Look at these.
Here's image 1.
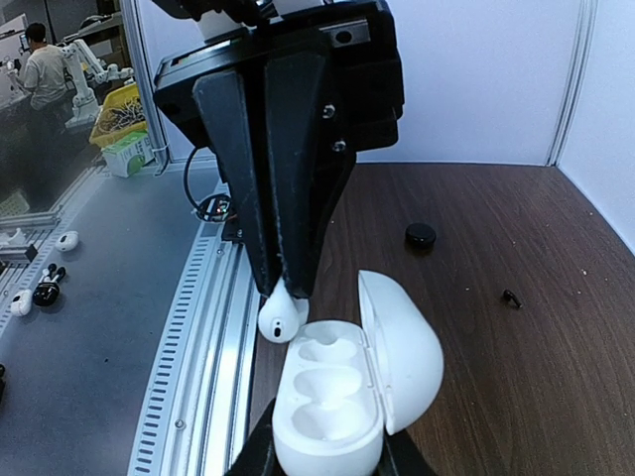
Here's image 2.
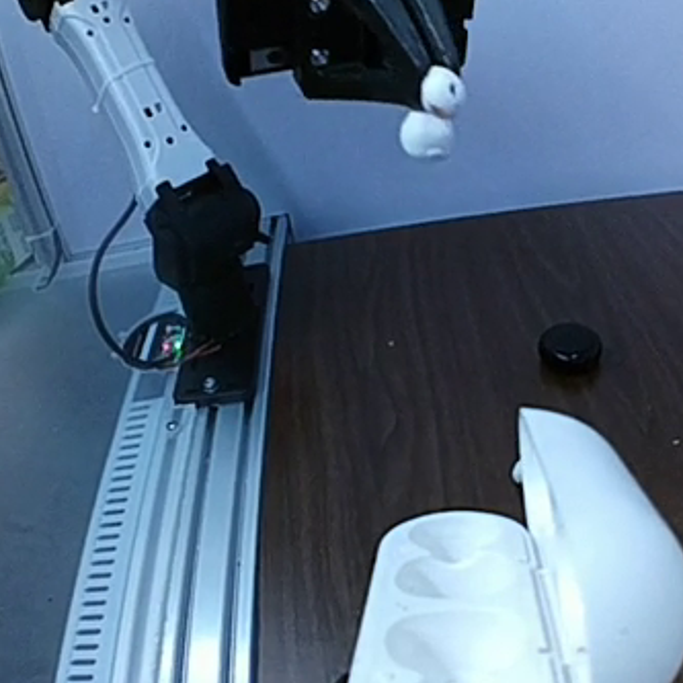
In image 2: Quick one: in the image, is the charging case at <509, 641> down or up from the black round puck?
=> down
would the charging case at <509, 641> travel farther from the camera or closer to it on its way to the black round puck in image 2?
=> farther
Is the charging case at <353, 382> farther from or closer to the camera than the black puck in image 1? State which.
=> closer
